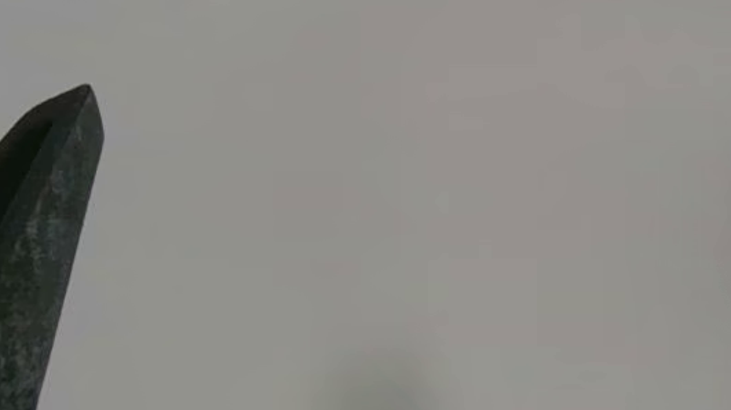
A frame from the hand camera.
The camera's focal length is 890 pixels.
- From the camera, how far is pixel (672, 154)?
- 27.3 cm
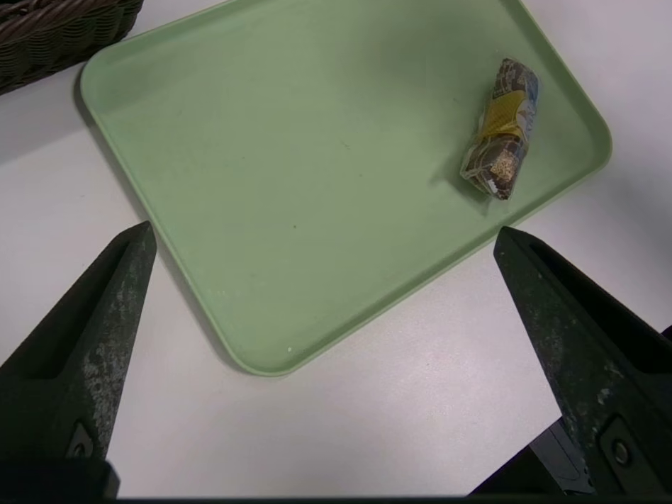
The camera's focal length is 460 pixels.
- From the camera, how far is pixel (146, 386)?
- 28.8 cm
